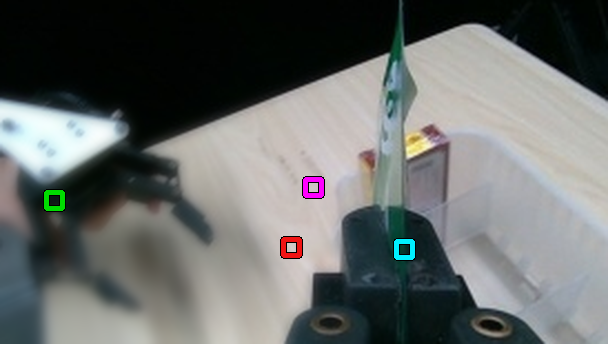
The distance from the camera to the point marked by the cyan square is 8 centimeters.
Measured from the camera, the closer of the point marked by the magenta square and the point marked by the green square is the point marked by the green square.
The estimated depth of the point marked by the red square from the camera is 44 centimeters.
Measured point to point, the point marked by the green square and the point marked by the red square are 20 centimeters apart.
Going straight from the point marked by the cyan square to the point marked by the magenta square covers 41 centimeters.
